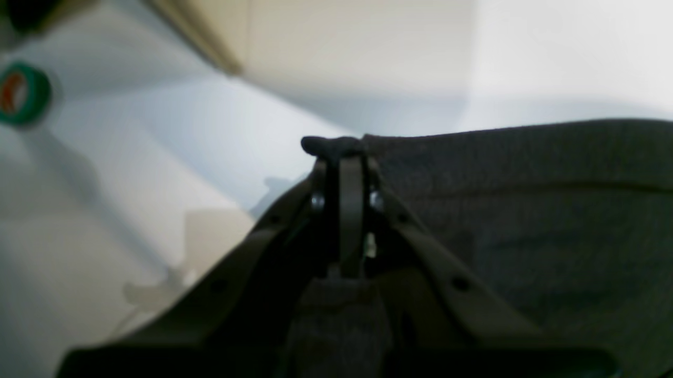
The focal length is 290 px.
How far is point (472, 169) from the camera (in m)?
0.184
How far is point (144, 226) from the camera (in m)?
0.221
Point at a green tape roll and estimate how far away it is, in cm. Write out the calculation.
Pixel: (21, 93)
Endpoints: (25, 63), (25, 124)
Apparent size = 124 - 63 = 61 px
Actual size ~ 4.9 cm
Depth = focal length * actual size / apparent size = 290 * 4.9 / 61 = 23.3 cm
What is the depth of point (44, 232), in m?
0.228
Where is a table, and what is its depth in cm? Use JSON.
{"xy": [158, 173], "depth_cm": 21.9}
